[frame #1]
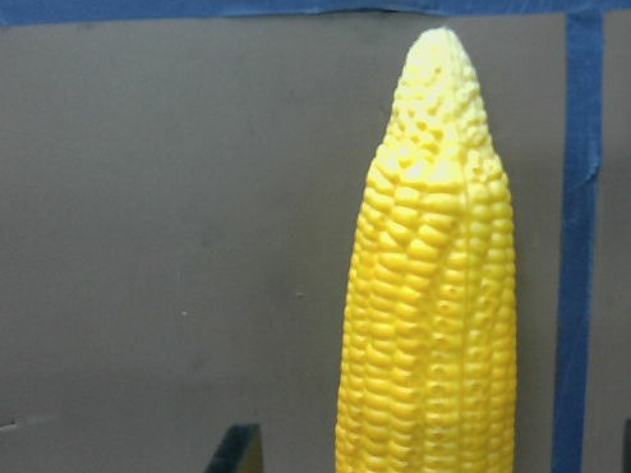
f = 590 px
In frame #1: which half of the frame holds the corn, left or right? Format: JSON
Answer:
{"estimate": "right"}
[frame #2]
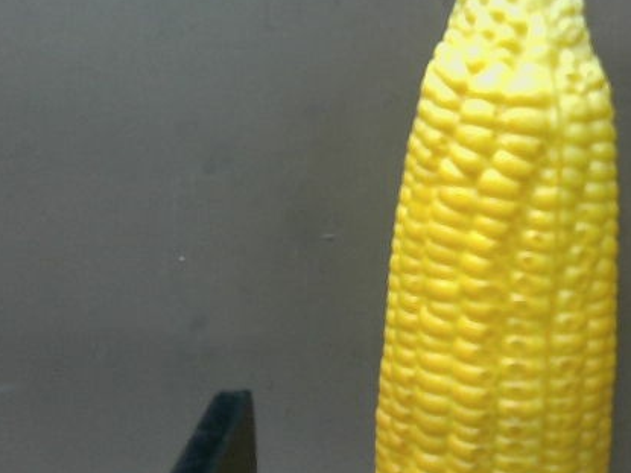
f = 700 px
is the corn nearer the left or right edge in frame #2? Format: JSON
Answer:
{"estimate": "right"}
